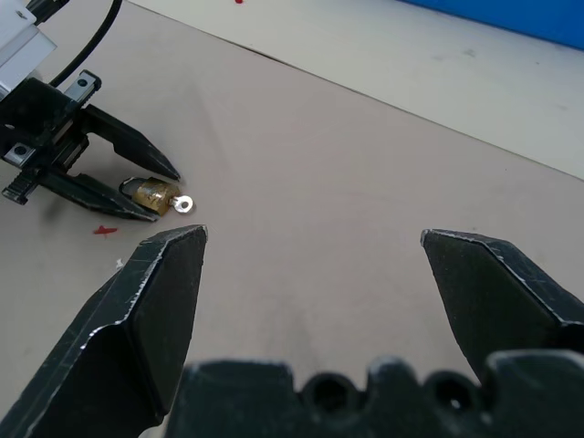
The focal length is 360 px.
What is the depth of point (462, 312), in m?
0.084
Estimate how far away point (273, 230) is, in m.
0.217
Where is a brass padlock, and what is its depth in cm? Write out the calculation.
Location: (157, 195)
Opposite edges: (150, 209), (163, 182)
Size in pixels = sqrt((163 - 150)**2 + (209 - 182)**2) = 30 px
True size ~ 2.0 cm
Distance from the camera = focal length * true size / size in pixels = 360 * 2.0 / 30 = 24.0 cm
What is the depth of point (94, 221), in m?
0.235
